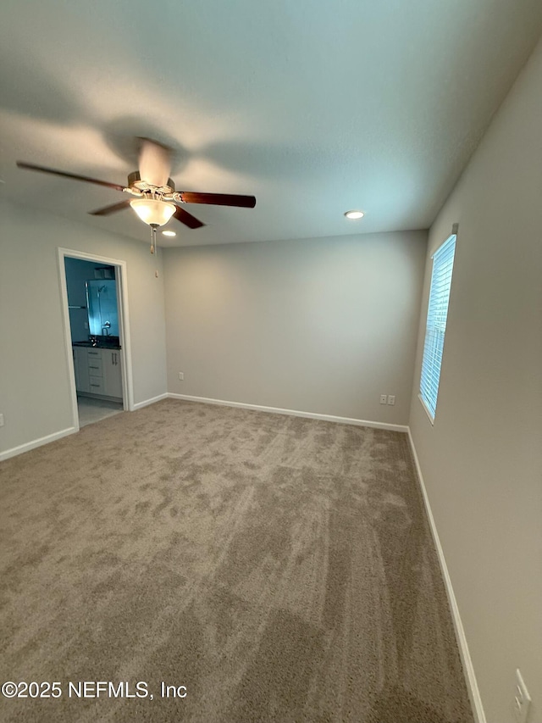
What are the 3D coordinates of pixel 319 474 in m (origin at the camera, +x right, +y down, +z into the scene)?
(0.45, 1.05, 2.67)

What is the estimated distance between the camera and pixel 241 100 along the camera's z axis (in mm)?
1337

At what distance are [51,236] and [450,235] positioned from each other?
376 centimetres

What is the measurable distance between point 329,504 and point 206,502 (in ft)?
3.18

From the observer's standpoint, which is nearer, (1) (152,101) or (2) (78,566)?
(1) (152,101)

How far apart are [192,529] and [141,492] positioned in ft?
2.15

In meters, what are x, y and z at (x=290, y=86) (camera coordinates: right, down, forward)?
(0.09, -1.19, 1.24)

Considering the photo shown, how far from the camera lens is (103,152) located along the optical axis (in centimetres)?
179

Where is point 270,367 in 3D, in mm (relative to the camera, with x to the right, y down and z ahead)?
(-6, 86, 4176)

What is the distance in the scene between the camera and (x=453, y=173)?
1945mm

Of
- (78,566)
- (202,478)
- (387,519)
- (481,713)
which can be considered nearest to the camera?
(481,713)

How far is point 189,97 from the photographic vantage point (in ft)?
4.34

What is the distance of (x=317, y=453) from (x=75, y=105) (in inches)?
123

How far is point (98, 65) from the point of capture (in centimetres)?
116

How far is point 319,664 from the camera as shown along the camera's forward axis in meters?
1.22

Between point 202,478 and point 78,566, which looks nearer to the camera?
point 78,566

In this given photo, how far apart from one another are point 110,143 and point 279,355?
289cm

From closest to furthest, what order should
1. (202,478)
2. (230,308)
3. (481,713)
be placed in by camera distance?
(481,713) → (202,478) → (230,308)

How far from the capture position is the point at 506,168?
1.26m

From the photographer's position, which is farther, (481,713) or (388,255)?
(388,255)

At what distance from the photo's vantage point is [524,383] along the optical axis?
38.0 inches

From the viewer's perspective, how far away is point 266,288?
4016 mm

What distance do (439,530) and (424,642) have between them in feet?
2.22
